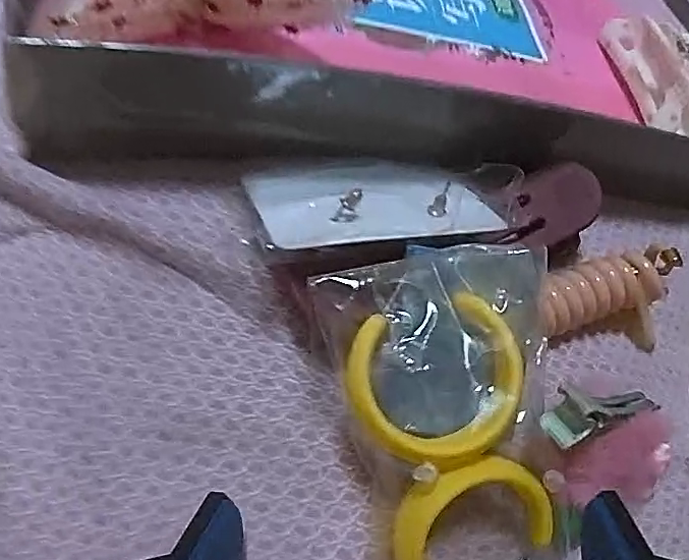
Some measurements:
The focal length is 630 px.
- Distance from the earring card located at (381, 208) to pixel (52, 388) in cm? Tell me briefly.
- Straight line: 9.1 centimetres.
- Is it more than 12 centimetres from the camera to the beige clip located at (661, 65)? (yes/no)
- Yes.
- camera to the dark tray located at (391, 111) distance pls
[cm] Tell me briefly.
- 16.4 centimetres from the camera.
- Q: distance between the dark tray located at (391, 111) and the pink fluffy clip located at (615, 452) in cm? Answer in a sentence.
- The distance is about 10.4 centimetres.
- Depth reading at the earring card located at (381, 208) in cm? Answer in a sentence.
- I'd say 15.9 centimetres.
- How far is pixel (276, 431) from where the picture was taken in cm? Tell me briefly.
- Looks like 13.9 centimetres.
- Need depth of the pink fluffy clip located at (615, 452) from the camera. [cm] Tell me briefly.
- Maybe 13.2 centimetres.
